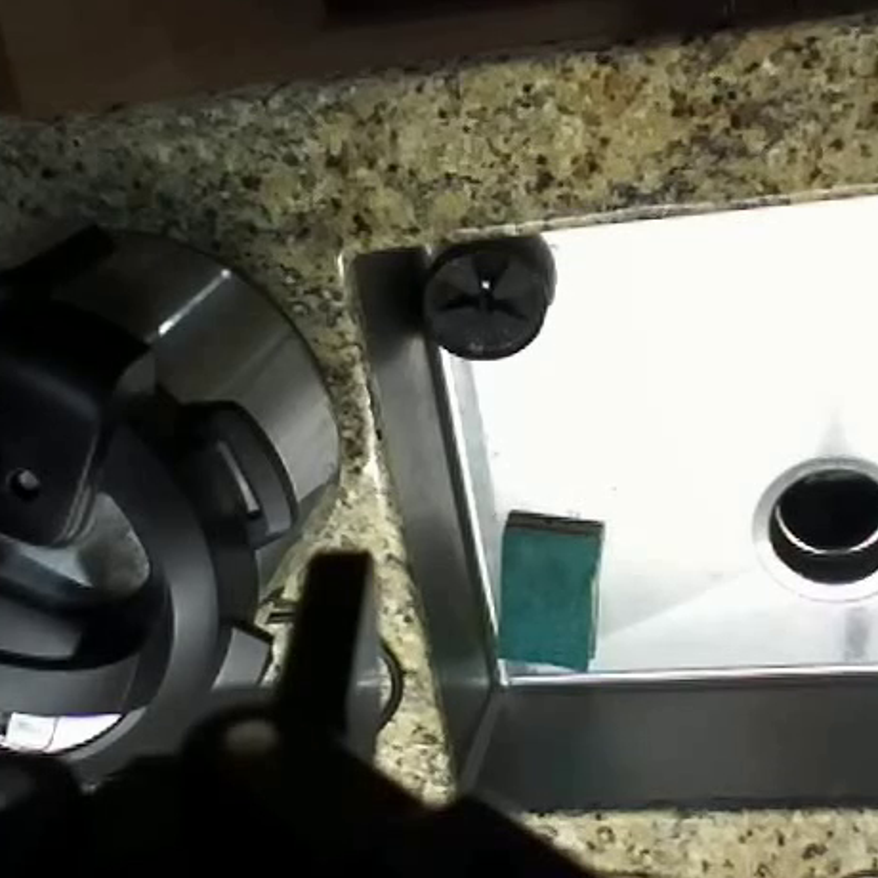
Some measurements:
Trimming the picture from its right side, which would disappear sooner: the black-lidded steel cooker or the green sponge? the green sponge
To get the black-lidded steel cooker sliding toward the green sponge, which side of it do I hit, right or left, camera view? left
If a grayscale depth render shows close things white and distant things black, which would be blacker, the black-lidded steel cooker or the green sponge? the green sponge
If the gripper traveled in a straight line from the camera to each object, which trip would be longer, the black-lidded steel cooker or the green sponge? the green sponge
